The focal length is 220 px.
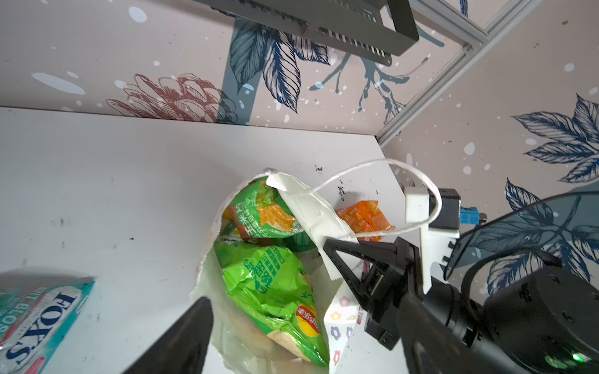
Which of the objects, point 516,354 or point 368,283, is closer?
point 516,354

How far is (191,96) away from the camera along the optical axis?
20.59 inches

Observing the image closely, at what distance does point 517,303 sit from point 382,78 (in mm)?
634

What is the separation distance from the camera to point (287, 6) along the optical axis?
0.867 feet

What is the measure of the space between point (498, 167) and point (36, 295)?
94.5 centimetres

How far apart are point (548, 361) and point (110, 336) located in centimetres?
48.6

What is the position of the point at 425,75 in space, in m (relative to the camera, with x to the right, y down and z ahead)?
(0.406, -0.336, 0.701)

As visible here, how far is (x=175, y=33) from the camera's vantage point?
1.337 ft

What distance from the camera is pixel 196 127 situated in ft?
1.820

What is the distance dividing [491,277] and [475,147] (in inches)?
14.06

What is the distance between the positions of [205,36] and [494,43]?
0.742 metres

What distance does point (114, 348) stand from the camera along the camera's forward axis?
33.4cm

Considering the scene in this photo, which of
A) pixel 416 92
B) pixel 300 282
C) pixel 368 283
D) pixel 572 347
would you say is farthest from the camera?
pixel 416 92

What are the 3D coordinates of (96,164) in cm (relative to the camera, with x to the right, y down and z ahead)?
(-37.5, -4.0, 42.5)

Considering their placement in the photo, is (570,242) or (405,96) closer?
(570,242)

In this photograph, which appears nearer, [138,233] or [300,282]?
[300,282]

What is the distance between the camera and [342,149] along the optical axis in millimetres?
768

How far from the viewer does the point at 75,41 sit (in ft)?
1.217

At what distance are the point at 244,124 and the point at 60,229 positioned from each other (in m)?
0.423

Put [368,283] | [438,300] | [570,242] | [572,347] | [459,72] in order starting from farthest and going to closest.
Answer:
[459,72] > [570,242] > [368,283] > [438,300] > [572,347]

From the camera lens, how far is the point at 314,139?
28.64 inches

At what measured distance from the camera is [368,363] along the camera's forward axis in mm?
476

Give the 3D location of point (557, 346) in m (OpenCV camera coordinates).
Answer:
(0.173, 0.100, 0.150)
